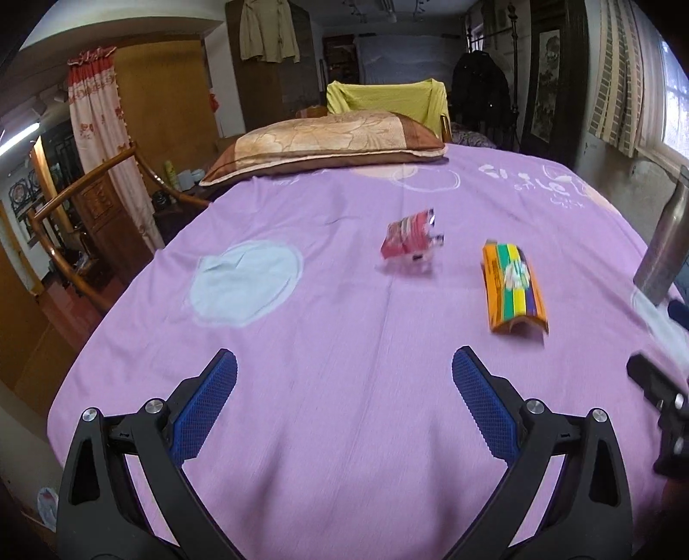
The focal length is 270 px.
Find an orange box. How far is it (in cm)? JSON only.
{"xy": [514, 288], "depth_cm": 21.0}
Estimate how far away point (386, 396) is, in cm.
18.3
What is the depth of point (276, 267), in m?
0.314
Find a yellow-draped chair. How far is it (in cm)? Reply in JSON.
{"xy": [387, 101], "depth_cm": 104.0}
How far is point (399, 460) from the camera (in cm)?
14.3
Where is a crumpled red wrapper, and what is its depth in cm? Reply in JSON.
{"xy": [409, 239], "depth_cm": 25.7}
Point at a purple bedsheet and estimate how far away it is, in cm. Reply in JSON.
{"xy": [327, 301], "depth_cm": 26.3}
